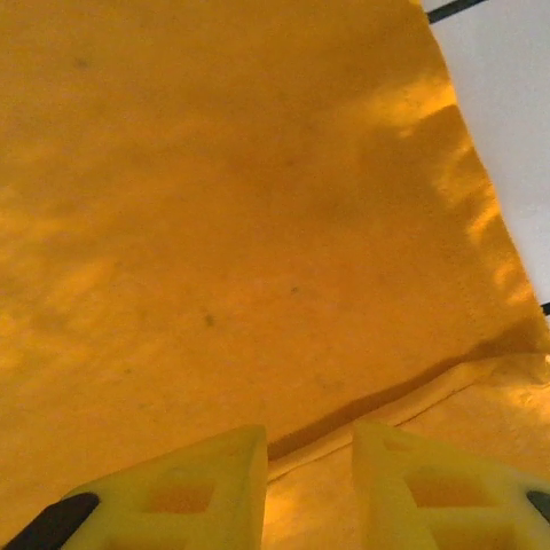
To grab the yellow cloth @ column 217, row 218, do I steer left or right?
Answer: left
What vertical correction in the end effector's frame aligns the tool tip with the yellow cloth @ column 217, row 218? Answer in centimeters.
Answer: up by 2.1 centimeters
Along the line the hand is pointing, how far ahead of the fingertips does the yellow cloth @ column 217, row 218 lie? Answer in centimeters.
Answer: 8.4 centimeters
